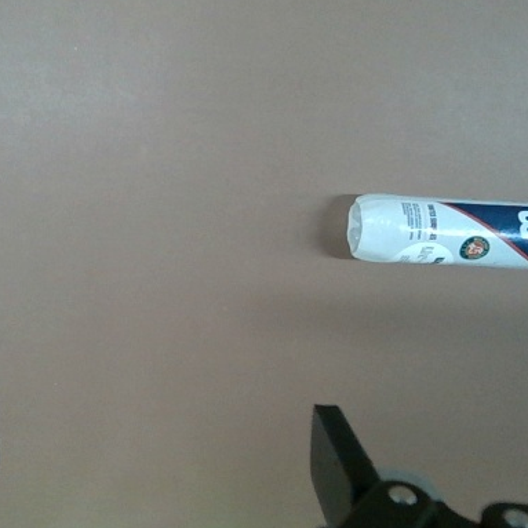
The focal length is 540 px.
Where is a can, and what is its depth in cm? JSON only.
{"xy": [392, 228], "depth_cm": 55.2}
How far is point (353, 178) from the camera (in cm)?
61.9
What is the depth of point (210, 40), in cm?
60.0
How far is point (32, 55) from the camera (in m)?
0.61
